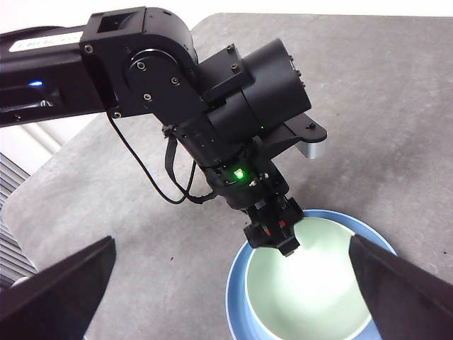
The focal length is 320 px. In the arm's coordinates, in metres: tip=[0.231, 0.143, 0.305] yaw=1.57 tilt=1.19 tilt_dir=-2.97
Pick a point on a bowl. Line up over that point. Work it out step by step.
Bowl: at (304, 290)
Spot straight below the gripper: below the image
Gap right in the image ≈ -0.015 m
Gap up in the image ≈ 0.095 m
Image right, in the arm's axes = (cos(yaw), sin(yaw)) = (cos(1.57), sin(1.57)) = (0.001, 1.000)
Image up, in the arm's axes = (-sin(yaw), cos(yaw)) = (-1.000, 0.001)
Move = gap right · image right + gap up · image up = -0.015 · (0.001, 1.000) + 0.095 · (-1.000, 0.001) = (-0.095, -0.015) m
Goal = tip + move = (0.231, 0.143) + (-0.095, -0.015) = (0.136, 0.128) m
Distance to move = √((-0.095)² + (-0.015)²) = 0.096 m
Lined up already (within 0.02 m)? 0.096 ≥ 0.02, so no
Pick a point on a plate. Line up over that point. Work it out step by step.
Plate: at (238, 282)
Spot straight below the gripper: below the image
Gap right in the image ≈ -0.093 m
Gap up in the image ≈ 0.112 m
Image right, in the arm's axes = (cos(yaw), sin(yaw)) = (cos(1.57), sin(1.57)) = (0.001, 1.000)
Image up, in the arm's axes = (-sin(yaw), cos(yaw)) = (-1.000, 0.001)
Move = gap right · image right + gap up · image up = -0.093 · (0.001, 1.000) + 0.112 · (-1.000, 0.001) = (-0.112, -0.093) m
Goal = tip + move = (0.231, 0.143) + (-0.112, -0.093) = (0.119, 0.050) m
Distance to move = √((-0.112)² + (-0.093)²) = 0.146 m
Lined up already (within 0.02 m)? 0.146 ≥ 0.02, so no
